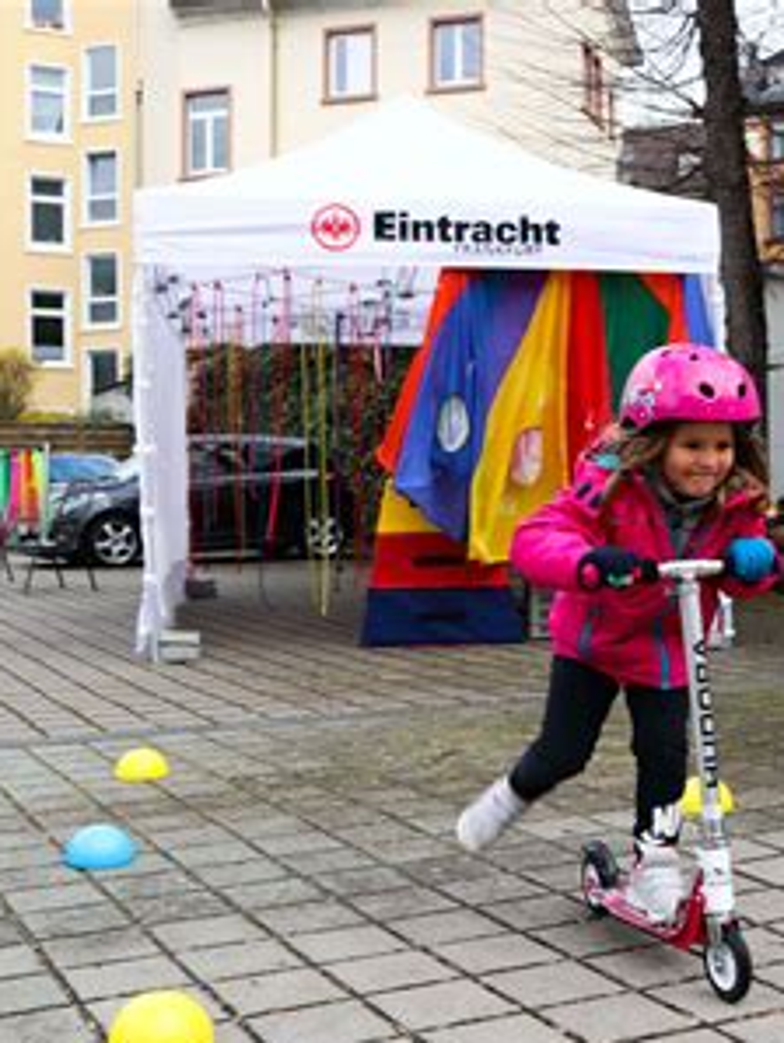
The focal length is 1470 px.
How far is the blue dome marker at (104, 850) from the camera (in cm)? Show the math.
Edges: (63, 847), (137, 846)
True span across the view: about 23.1 cm
Apparent span = sqrt((137 - 63)^2 + (847 - 846)^2) = 74 px
Distance from the camera = focal length * true span / apparent span = 1470 * 23.1 / 74 = 458.9 cm
